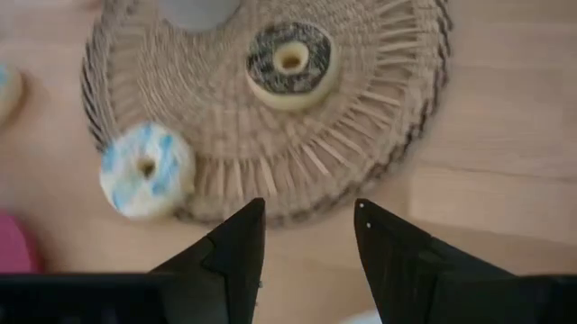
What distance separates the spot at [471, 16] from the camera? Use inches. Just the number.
10.5

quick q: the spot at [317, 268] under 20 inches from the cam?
Yes

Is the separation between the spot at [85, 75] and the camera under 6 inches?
No

